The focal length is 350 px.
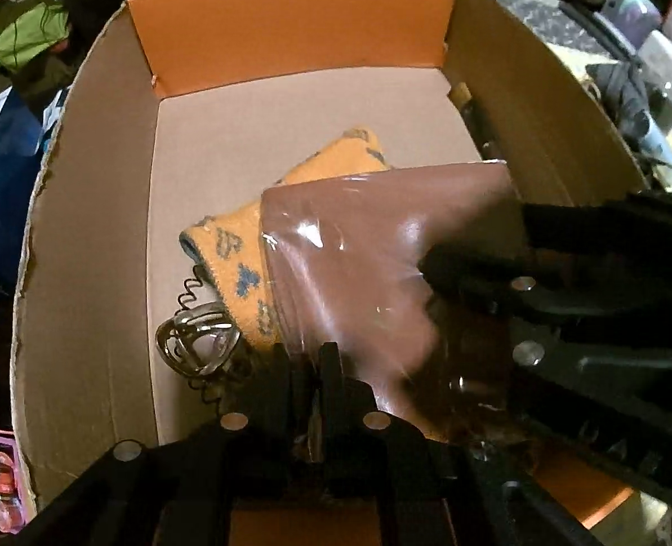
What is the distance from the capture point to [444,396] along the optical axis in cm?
12.3

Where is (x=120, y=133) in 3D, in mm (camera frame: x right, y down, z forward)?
(-115, -76, 151)

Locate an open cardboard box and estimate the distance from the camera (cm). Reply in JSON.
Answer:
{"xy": [290, 20], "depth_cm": 18.9}

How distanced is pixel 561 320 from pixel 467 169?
0.297ft

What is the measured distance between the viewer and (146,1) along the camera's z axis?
0.143 metres

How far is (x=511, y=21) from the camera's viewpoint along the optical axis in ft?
0.505

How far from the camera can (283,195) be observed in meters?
0.142

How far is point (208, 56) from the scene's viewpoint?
19.8 cm

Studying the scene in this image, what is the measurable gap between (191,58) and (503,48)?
212mm

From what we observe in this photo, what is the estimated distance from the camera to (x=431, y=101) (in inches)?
9.16

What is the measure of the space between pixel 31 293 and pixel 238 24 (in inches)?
8.07

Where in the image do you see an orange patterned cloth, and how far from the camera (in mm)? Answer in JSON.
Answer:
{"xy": [336, 161], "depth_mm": 166}

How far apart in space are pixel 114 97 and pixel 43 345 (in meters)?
0.137

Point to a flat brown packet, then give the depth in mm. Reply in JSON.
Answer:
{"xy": [363, 239], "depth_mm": 134}

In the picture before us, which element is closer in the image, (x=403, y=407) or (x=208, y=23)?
(x=403, y=407)

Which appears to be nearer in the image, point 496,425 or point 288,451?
point 288,451

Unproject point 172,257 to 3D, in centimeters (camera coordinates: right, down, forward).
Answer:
(-8.9, -0.8, 17.5)

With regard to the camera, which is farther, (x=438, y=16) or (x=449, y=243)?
(x=438, y=16)

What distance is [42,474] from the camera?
0.196 feet

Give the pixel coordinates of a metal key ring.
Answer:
[194, 342]

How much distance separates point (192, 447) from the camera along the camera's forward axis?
0.066 metres
